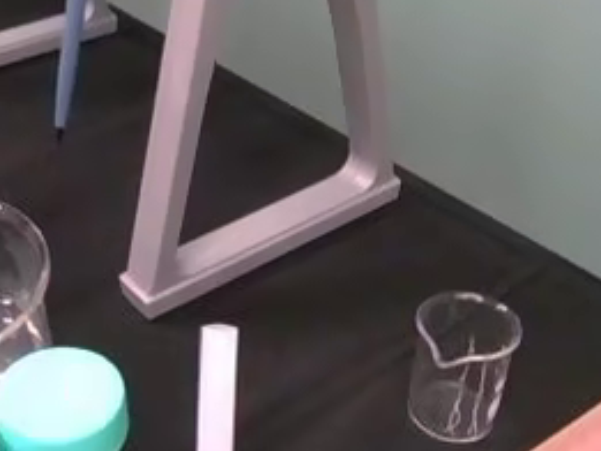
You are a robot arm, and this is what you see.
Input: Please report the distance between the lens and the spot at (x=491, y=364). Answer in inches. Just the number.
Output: 13.6
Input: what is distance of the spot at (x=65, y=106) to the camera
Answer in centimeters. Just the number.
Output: 42.2
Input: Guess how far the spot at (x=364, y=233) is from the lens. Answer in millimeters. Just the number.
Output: 476
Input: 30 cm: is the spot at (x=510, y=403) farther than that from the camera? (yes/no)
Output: Yes.
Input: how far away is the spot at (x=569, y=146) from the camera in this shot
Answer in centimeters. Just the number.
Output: 76.4
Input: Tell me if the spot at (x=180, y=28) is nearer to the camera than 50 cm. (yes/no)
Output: Yes.
